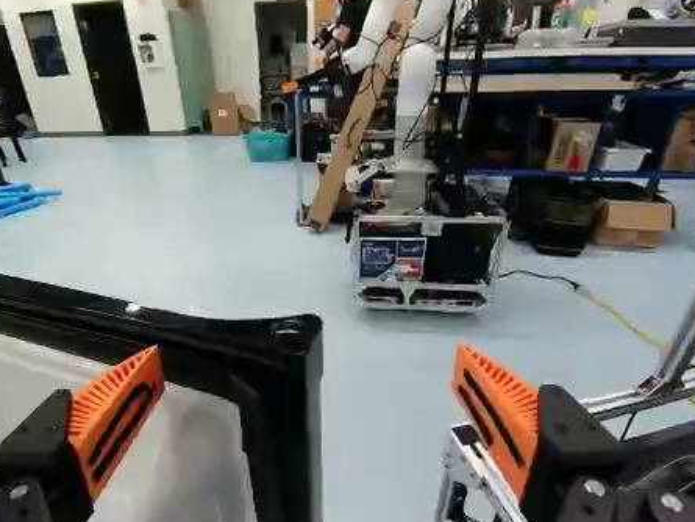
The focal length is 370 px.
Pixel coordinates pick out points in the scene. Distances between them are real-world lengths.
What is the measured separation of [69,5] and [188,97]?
7.469 feet

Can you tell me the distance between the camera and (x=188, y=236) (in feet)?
7.744

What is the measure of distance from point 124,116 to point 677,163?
293.32 inches

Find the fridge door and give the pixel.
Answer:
[285, 336]

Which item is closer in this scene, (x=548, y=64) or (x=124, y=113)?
(x=548, y=64)

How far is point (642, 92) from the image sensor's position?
77.10 inches

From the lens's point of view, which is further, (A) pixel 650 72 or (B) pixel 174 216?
(B) pixel 174 216

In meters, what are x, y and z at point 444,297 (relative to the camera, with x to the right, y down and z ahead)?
(0.389, 0.154, 1.570)

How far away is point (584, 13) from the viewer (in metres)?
2.039

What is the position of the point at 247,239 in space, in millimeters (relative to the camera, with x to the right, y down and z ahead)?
(-640, -130, 2331)

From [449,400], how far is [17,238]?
9.327 feet

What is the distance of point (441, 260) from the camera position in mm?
1492

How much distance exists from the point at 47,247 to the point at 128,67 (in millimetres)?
5357

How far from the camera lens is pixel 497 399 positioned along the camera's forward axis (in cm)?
14.3

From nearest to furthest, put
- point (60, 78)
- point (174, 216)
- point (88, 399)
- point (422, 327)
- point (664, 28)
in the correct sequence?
1. point (88, 399)
2. point (422, 327)
3. point (664, 28)
4. point (174, 216)
5. point (60, 78)

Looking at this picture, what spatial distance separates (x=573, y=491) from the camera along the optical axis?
0.108 m

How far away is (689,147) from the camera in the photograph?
6.963ft

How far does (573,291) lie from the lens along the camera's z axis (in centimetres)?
184.0
